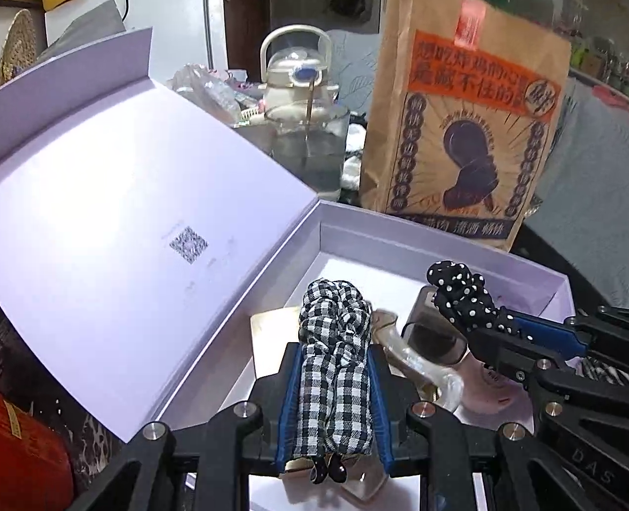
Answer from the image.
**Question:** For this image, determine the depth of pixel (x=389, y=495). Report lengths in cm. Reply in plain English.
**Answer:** Approximately 13.1 cm.

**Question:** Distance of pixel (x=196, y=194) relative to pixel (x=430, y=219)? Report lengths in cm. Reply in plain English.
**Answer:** Around 18.8 cm.

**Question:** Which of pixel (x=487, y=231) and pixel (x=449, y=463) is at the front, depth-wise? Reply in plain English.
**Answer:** Pixel (x=449, y=463) is in front.

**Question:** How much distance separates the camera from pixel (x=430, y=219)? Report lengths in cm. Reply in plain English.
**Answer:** About 24.6 cm.

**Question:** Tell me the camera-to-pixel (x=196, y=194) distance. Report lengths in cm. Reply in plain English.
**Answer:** Looks like 19.1 cm.

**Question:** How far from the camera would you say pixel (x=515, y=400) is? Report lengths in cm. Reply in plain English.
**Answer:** Approximately 16.4 cm.

